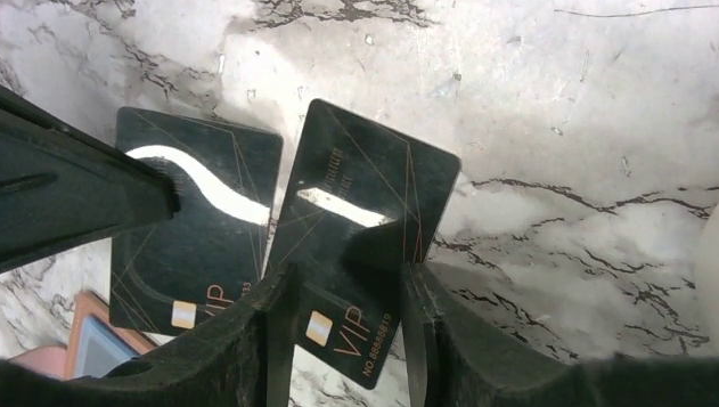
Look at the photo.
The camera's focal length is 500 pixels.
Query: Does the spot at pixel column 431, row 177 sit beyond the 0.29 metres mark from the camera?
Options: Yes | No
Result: No
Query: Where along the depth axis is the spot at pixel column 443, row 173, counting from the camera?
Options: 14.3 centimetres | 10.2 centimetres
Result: 14.3 centimetres
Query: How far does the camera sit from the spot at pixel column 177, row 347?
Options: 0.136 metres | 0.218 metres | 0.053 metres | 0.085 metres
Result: 0.085 metres
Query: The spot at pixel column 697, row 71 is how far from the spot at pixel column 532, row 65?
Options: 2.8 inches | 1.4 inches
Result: 1.4 inches
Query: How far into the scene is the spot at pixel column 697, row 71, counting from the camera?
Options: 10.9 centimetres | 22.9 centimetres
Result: 10.9 centimetres
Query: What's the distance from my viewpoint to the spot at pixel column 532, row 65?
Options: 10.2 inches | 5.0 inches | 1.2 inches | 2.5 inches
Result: 5.0 inches
